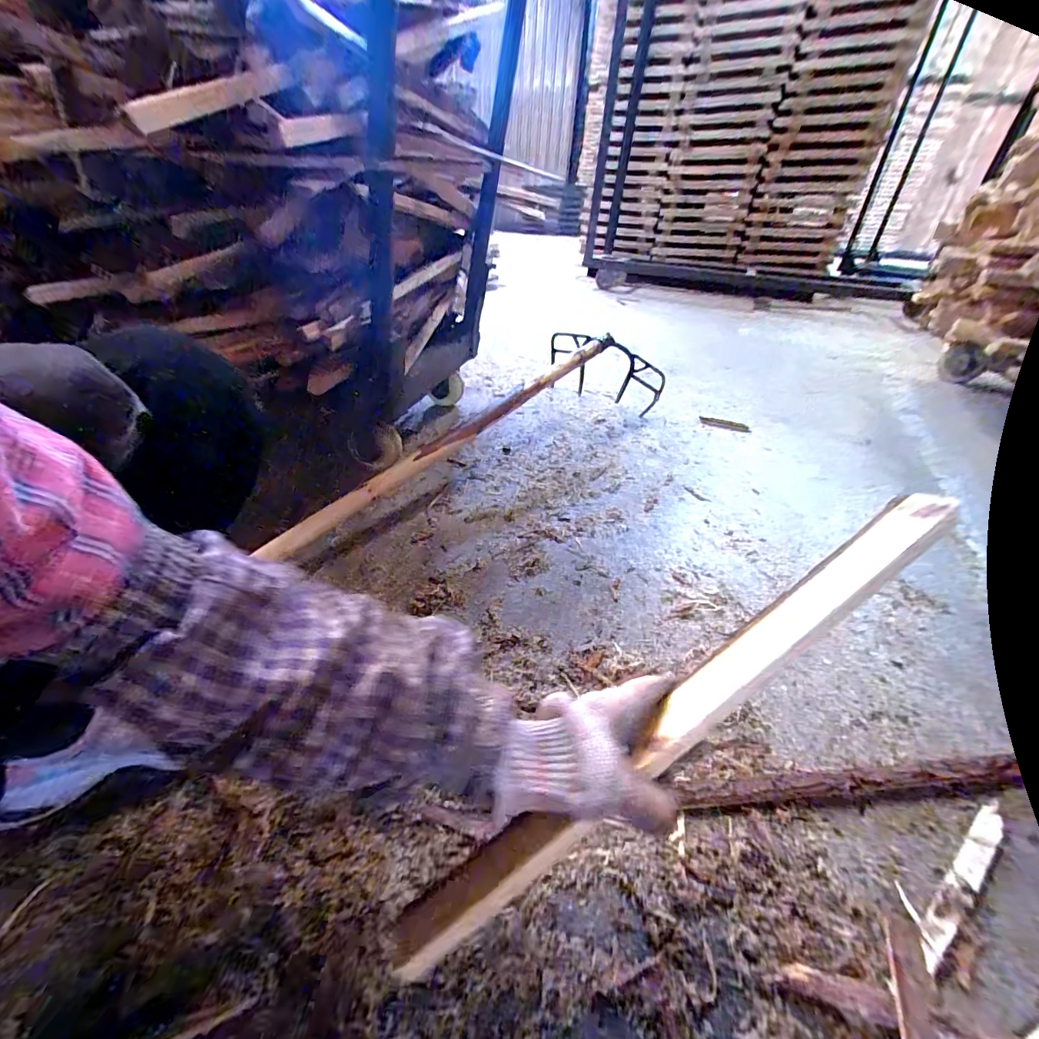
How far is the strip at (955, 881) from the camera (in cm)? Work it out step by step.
Edge pixels: (998, 800), (920, 940)
Physical size ~ 13.1 cm
Size in the image = sqrt((998 - 920)**2 + (940 - 800)**2) = 160 px
Focal length ~ 440 px
Depth = focal length * physical size / size in the image = 440 * 13.1 / 160 = 36.0 cm
